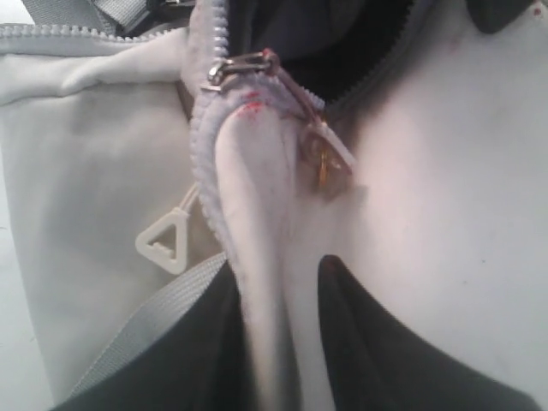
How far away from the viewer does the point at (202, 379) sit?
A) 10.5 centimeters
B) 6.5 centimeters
B) 6.5 centimeters
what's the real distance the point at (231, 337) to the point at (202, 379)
2.2 centimeters
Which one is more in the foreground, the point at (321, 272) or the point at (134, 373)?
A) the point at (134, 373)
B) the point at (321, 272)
A) the point at (134, 373)
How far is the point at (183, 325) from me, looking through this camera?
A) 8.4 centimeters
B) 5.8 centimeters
A) 8.4 centimeters
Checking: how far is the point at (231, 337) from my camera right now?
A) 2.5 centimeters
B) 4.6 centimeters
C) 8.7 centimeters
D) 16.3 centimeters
C) 8.7 centimeters
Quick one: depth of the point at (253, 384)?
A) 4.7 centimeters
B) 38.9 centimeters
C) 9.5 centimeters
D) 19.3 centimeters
C) 9.5 centimeters
